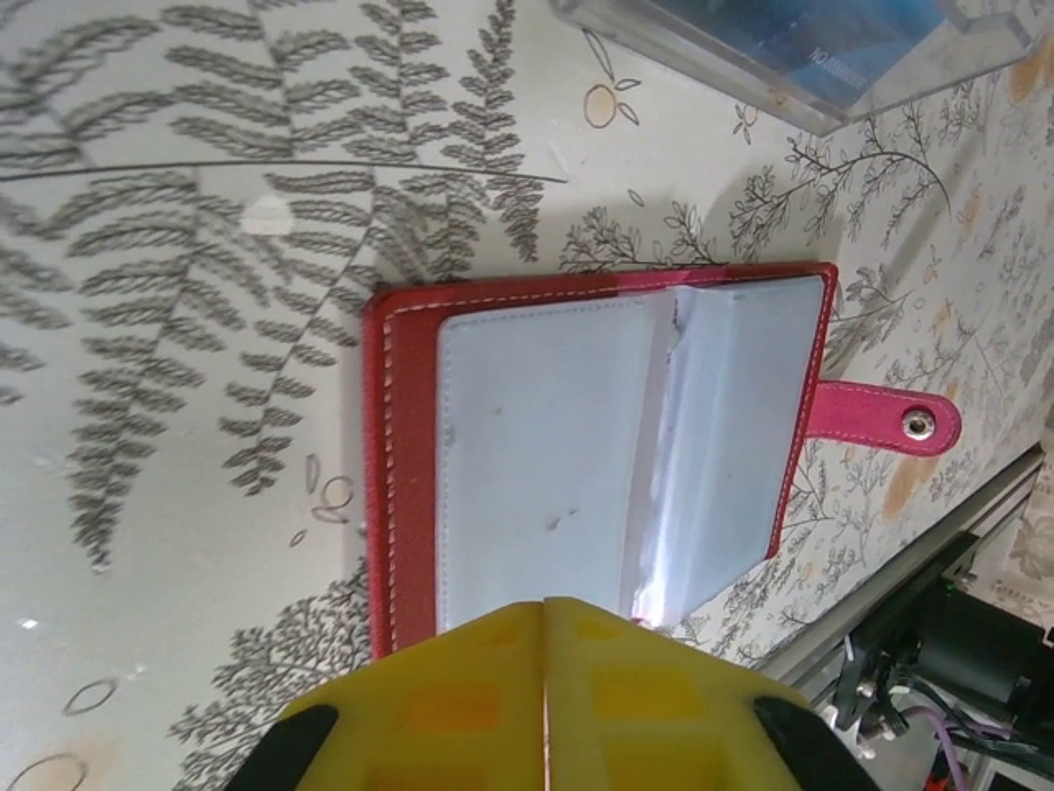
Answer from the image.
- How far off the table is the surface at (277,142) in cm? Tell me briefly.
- Its height is 0.0 cm.
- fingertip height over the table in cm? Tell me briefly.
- I'd estimate 4.1 cm.
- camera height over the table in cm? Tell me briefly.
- It's 9.5 cm up.
